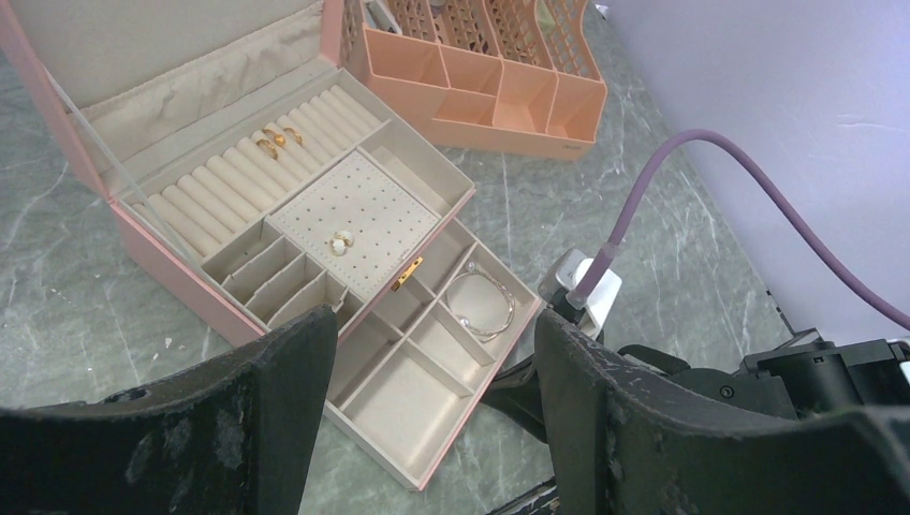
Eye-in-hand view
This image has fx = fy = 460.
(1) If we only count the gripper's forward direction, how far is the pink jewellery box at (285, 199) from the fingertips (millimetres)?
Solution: Approximately 174 mm.
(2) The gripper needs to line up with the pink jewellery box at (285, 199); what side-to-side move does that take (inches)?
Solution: For the pink jewellery box at (285, 199): 5 in to the left.
